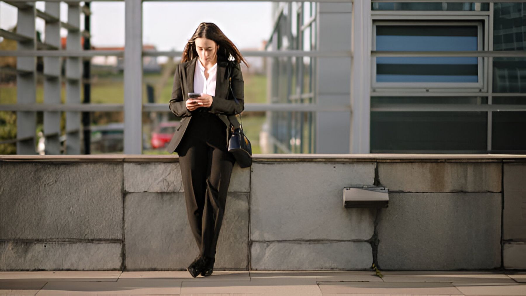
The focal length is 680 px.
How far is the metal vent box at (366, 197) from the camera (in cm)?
577.0
